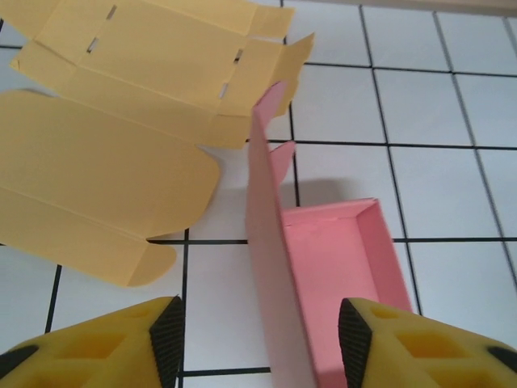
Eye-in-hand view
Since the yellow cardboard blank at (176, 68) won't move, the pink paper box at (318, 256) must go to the left in the image to meet it.
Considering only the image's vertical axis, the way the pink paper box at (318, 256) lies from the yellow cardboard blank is down.
